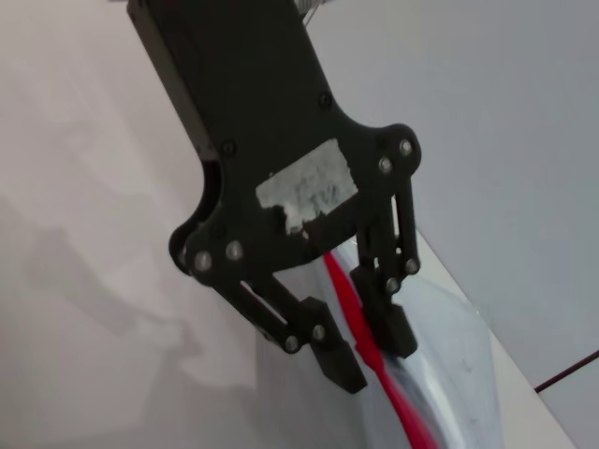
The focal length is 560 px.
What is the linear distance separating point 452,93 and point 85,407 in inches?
13.68

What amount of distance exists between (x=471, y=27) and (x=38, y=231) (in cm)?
33.6

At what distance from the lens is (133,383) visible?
263 millimetres

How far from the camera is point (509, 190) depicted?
16.95 inches

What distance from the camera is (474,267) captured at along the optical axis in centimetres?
46.0

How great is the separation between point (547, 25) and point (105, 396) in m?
0.362

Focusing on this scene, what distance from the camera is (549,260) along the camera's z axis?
0.418 meters

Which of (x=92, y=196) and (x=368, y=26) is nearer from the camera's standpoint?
(x=92, y=196)

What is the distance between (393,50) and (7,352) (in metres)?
0.379

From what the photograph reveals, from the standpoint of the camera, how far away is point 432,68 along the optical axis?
0.463 m

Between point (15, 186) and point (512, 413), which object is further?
point (512, 413)

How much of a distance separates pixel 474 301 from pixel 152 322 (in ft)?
0.924

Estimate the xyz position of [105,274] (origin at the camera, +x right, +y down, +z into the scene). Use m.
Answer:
(-0.101, 0.025, 0.288)

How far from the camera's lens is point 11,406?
229 mm

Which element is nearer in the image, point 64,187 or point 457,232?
point 64,187

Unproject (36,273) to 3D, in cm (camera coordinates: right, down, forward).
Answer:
(-12.7, 2.3, 26.9)

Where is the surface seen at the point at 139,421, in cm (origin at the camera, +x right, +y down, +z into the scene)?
(-7.4, 8.7, 25.5)

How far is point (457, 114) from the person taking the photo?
1.483 feet

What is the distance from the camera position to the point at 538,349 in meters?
0.436

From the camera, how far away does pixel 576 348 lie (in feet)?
1.370

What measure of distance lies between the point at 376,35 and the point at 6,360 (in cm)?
39.1
